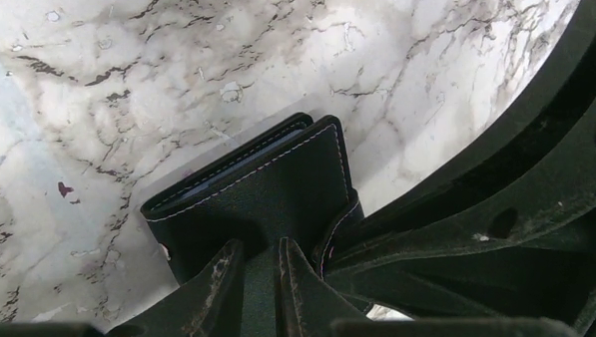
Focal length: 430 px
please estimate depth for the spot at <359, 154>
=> 20.2 centimeters.
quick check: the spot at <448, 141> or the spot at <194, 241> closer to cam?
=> The spot at <194, 241>.
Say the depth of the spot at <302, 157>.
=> 15.8 centimeters.
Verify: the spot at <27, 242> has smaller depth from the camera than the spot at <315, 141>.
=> Yep.
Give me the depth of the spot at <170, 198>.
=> 14.1 centimeters.
